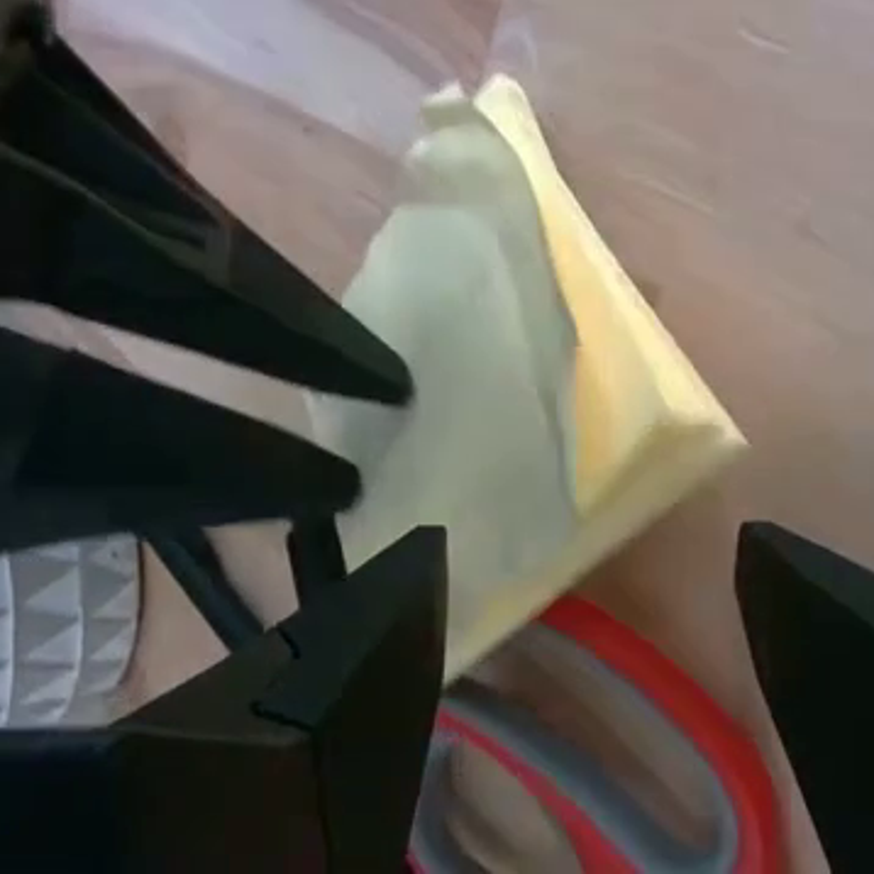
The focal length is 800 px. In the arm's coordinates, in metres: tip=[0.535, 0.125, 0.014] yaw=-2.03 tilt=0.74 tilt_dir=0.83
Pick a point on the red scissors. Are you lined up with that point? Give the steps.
Red scissors: pixel (616, 836)
Going straight down, the gripper lands at: (610, 565)
Error right in the picture ≈ -0.002 m
Error up in the picture ≈ -0.044 m
Picture right, in the arm's axes = (cos(yaw), sin(yaw)) = (cos(-2.03), sin(-2.03)) = (-0.443, -0.896)
Picture up, in the arm's axes = (-sin(yaw), cos(yaw)) = (0.896, -0.443)
Move = error right × picture right + error up × picture up = -0.002 × (-0.443, -0.896) + (-0.044) × (0.896, -0.443) = (-0.039, 0.021) m
New position = tip + move = (0.535, 0.125) + (-0.039, 0.021) = (0.496, 0.146) m
Distance to move = √((-0.039)² + 0.021²) = 0.044 m
Lined up (within 0.02 m)? 0.044 ≥ 0.02, so no
